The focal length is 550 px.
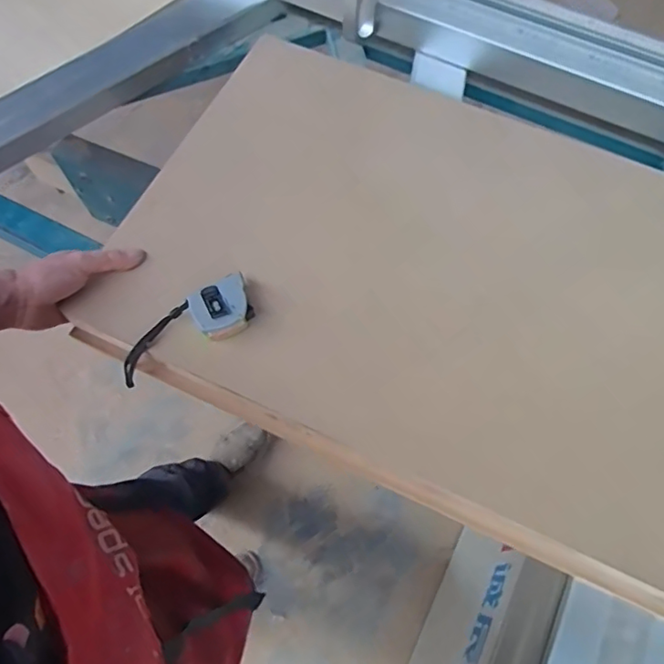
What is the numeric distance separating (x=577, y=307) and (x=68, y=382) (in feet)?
4.398

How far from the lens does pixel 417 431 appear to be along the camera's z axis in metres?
0.551

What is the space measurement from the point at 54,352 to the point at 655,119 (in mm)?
1453

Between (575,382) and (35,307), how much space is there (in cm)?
55.9

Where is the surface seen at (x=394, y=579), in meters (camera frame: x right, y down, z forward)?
(0.144, 0.570, 1.271)

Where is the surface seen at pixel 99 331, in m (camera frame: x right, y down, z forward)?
(-0.249, 0.000, 0.592)

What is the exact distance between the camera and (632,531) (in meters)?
0.508

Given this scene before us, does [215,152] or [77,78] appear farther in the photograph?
[77,78]

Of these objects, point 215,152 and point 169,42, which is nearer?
point 215,152

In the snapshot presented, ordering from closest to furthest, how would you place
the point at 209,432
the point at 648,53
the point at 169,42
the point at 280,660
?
the point at 648,53 < the point at 169,42 < the point at 280,660 < the point at 209,432

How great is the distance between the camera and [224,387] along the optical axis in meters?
0.552

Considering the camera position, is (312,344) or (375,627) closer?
(312,344)

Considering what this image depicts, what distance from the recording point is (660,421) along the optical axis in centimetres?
59.2

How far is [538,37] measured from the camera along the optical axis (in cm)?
73.7

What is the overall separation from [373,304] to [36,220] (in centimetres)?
48.2

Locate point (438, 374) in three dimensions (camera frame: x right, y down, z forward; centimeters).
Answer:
(10.7, 4.3, 55.7)

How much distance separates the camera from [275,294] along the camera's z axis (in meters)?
0.586

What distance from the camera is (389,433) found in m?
0.551

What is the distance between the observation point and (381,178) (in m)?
0.626

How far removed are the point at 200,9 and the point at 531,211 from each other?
59.1 cm

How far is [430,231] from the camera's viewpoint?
625 mm

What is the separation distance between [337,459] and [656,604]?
31.5 cm

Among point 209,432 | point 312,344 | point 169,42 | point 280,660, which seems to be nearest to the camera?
point 312,344
